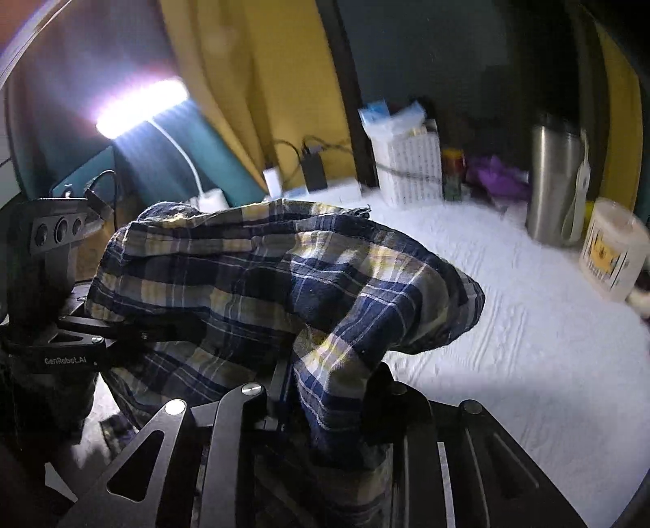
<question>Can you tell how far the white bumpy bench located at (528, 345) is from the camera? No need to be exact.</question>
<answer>~0.15 m</answer>
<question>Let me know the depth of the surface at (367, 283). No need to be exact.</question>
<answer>~0.10 m</answer>
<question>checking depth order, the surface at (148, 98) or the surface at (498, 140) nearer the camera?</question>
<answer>the surface at (148, 98)</answer>
